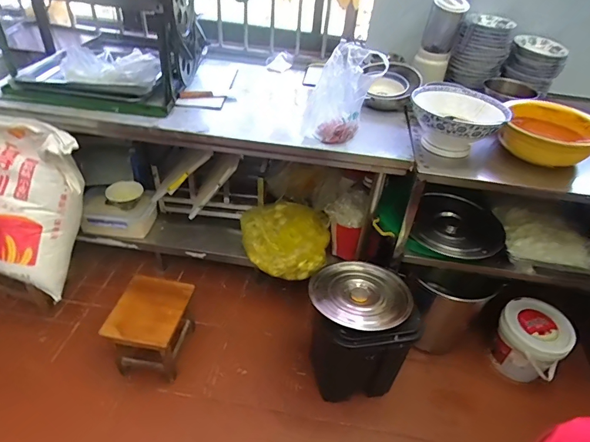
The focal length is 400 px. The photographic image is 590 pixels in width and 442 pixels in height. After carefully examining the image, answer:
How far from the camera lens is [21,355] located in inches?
55.16

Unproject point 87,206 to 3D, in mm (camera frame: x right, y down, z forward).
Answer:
(-805, -58, 1548)

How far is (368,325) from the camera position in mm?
1150

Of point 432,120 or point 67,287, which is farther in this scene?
point 67,287

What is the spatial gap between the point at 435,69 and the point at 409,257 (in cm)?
66.8

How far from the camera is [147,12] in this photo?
1670 millimetres

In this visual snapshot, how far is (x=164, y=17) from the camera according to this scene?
1.165m

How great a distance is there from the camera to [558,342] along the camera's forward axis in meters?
1.426

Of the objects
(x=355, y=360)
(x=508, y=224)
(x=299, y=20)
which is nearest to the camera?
(x=355, y=360)

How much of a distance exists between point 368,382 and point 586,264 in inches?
32.55

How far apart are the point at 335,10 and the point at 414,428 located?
1541 millimetres

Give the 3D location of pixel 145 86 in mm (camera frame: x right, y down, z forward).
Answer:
(-482, -435, 1284)

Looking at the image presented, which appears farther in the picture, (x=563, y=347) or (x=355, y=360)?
(x=563, y=347)

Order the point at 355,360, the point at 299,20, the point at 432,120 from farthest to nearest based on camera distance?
the point at 299,20
the point at 355,360
the point at 432,120

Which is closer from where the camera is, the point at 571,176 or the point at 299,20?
the point at 571,176

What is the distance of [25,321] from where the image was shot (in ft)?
4.933

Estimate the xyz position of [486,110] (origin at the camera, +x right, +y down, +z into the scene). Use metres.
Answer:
(0.581, -0.334, 1.207)

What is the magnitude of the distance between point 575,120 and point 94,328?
1.825 meters

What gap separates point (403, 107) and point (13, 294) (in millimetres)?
1656

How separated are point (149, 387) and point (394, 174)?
1.099 m

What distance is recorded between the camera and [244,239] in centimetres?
157.1

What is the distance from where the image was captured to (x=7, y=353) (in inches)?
54.96

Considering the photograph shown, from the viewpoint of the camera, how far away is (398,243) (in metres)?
1.316
